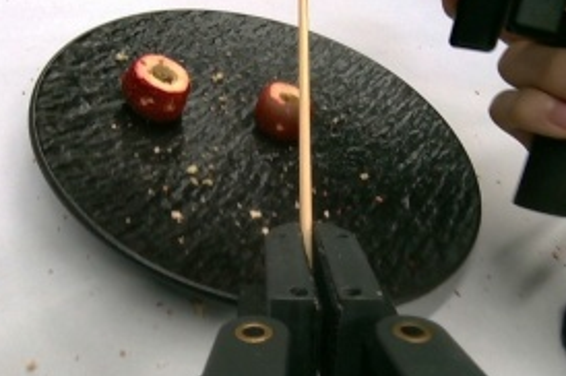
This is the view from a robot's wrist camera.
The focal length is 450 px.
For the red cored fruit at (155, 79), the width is 0.028m.
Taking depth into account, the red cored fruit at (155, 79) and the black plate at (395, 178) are 0.123m apart.
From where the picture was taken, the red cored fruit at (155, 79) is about 0.196m away.
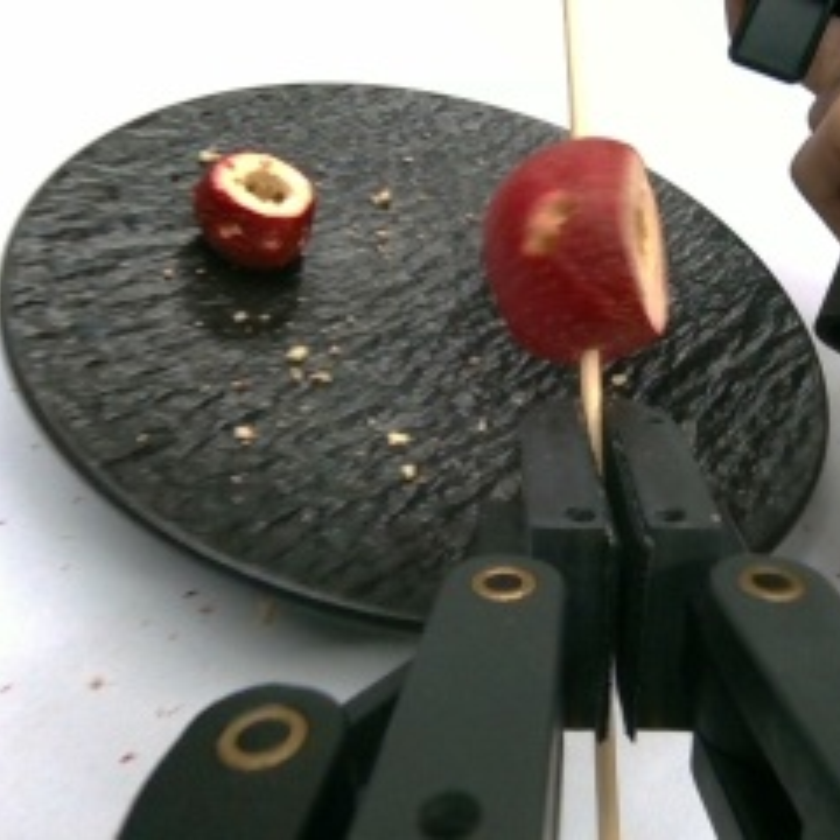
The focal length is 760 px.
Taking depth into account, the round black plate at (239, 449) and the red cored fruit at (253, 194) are 0.082m apart.
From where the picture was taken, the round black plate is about 0.156m away.
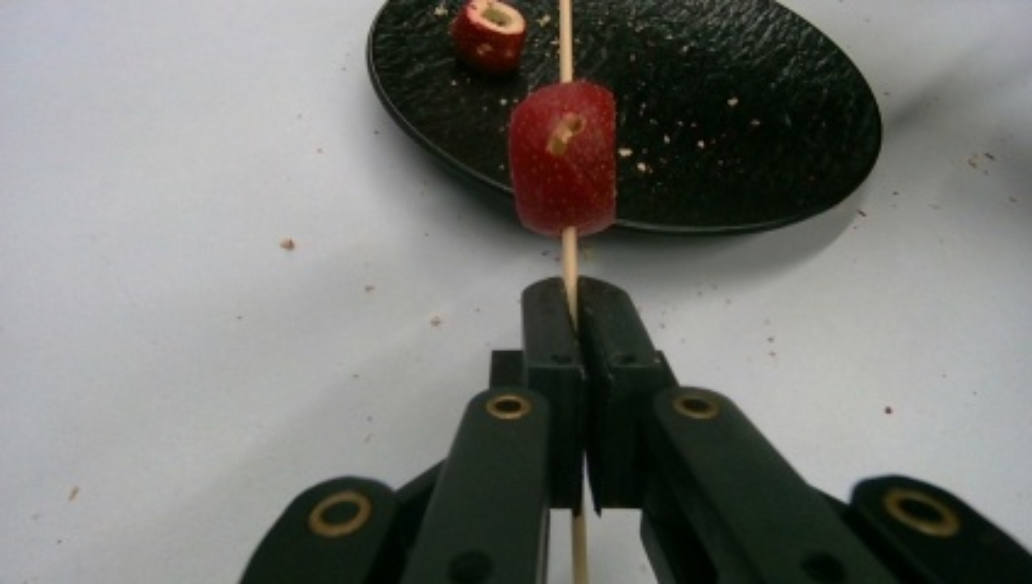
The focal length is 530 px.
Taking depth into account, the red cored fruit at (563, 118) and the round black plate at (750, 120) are 0.167m apart.
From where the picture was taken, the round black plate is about 0.218m away.
